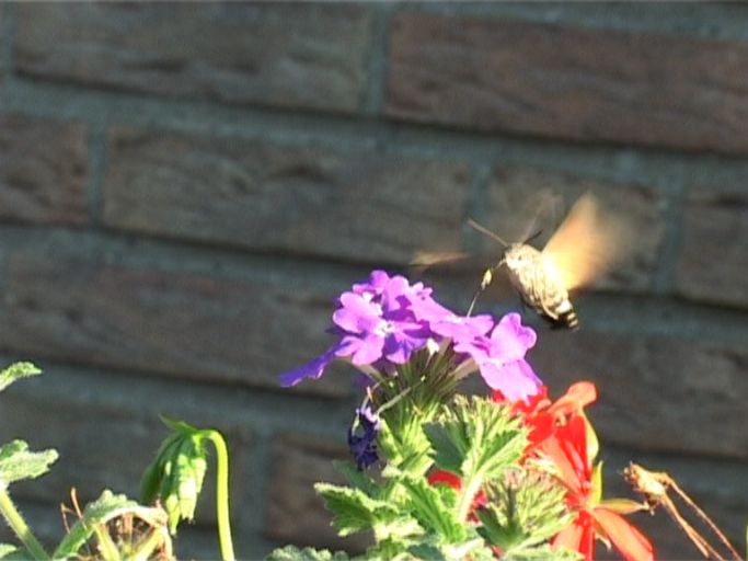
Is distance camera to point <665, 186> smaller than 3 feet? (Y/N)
N.
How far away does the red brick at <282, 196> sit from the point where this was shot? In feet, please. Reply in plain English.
I'd estimate 4.2 feet.
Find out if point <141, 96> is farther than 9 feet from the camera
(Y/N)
N.
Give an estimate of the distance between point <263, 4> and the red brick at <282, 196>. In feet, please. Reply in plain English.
0.3 feet
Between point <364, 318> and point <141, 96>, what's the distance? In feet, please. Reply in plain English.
I'd say 1.8 feet.
